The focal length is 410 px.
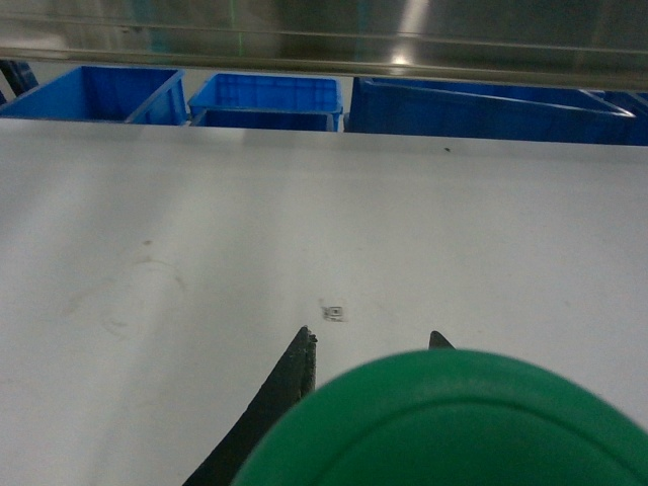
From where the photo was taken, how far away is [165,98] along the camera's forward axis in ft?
3.87

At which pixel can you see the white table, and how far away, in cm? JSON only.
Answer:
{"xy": [203, 224], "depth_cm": 34.2}

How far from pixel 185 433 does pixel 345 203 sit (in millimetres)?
225

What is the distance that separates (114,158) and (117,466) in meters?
0.29

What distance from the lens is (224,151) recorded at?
1.357 ft

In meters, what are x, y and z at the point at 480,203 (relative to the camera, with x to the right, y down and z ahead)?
(0.141, -0.046, 0.377)

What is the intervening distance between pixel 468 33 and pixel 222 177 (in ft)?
0.82

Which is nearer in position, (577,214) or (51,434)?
(51,434)

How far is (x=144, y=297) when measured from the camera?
28.9cm

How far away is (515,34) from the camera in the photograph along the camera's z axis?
1.091ft

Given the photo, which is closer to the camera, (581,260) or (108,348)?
(108,348)

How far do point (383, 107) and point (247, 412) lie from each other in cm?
68.5

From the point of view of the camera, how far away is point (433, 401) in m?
0.06

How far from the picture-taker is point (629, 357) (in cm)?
27.6

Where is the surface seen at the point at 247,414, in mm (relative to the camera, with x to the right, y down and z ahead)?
(-16, 31, 77)

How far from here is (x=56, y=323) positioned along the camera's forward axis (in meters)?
0.27

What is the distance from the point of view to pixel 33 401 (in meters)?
0.24

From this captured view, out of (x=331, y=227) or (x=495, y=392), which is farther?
(x=331, y=227)

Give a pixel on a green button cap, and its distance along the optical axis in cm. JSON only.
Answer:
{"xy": [455, 426], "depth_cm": 5.8}
